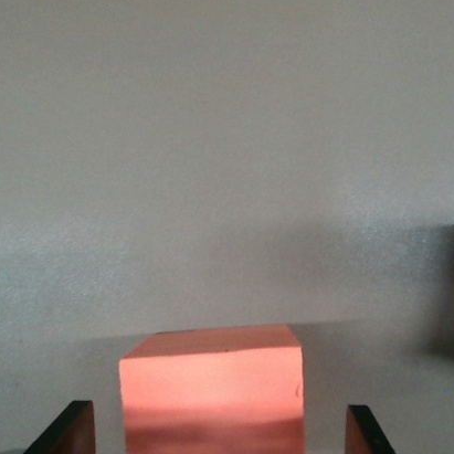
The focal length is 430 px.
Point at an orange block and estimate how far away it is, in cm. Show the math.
Position in the image: (211, 381)
Edge pixels: (124, 431), (304, 423)
Size in pixels = √((304 − 124)² + (431 − 423)²) = 180 px
Physical size ≈ 6.3 cm
Distance = focal length × physical size / size in pixels = 430 × 6.3 / 180 = 15.1 cm
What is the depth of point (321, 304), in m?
0.20
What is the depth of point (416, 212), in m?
0.20
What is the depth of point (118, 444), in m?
0.20
